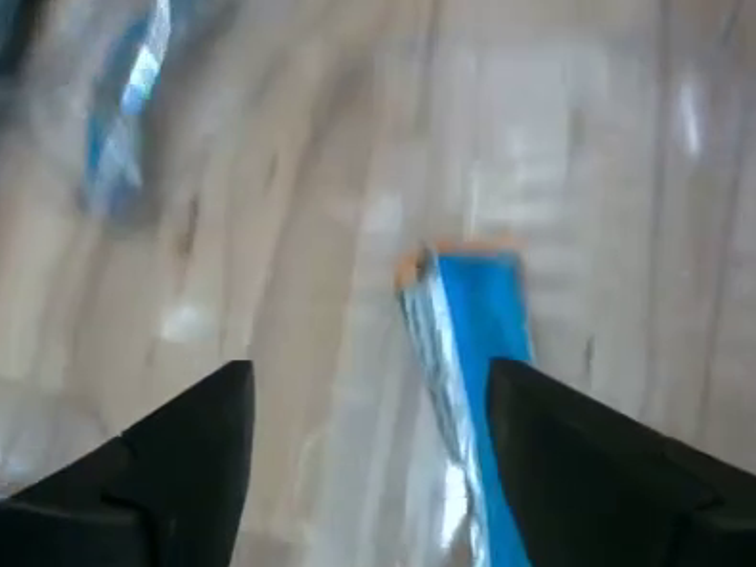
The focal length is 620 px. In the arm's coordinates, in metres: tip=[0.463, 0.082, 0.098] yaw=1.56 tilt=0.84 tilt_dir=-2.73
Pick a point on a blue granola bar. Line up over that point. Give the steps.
Blue granola bar: pixel (471, 376)
Spot straight below the gripper: (480, 453)
Gap right in the image ~ 0.001 m
Gap up in the image ~ 0.023 m
Image right, in the arm's axes = (cos(yaw), sin(yaw)) = (cos(1.56), sin(1.56)) = (0.011, 1.000)
Image up, in the arm's axes = (-sin(yaw), cos(yaw)) = (-1.000, 0.011)
Move = gap right * image right + gap up * image up = 0.001 * (0.011, 1.000) + 0.023 * (-1.000, 0.011) = (-0.023, 0.001) m
Target = tip + move = (0.463, 0.082) + (-0.023, 0.001) = (0.440, 0.083) m
Length of the move = sqrt((-0.023)**2 + 0.001**2) = 0.023 m
Lined up to begin with (within 0.02 m)? 0.023 >= 0.02, so no
